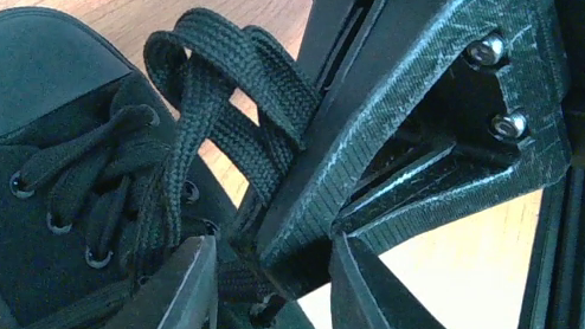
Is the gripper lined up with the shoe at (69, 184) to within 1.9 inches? Nope.
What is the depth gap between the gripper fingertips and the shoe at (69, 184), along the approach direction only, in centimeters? 4.8 centimeters or so.
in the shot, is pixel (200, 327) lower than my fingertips Yep.
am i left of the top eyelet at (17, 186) Nope.
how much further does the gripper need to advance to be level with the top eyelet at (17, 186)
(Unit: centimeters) Looks like 4.8 centimeters.
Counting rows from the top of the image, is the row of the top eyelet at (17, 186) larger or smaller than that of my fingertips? The row number is smaller for the top eyelet at (17, 186).
